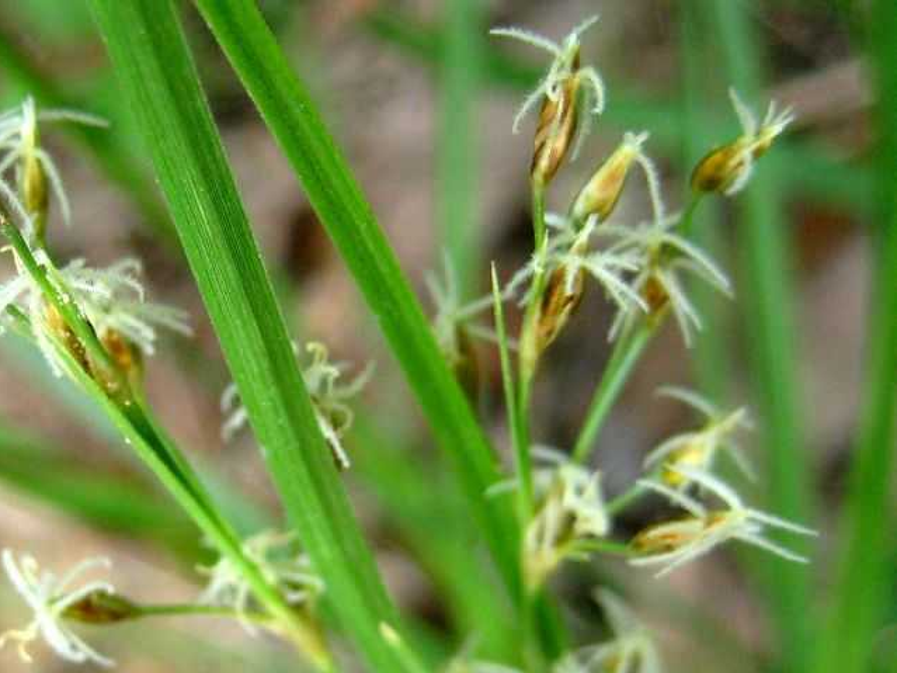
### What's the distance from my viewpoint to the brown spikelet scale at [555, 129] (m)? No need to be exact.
0.08

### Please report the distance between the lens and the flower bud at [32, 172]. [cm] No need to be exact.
8

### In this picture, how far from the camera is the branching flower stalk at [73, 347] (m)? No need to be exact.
0.08

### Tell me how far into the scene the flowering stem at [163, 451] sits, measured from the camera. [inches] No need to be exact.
3

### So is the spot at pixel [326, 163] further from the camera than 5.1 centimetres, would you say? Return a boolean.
True

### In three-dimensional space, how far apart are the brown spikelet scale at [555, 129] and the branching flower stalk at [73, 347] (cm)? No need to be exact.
2

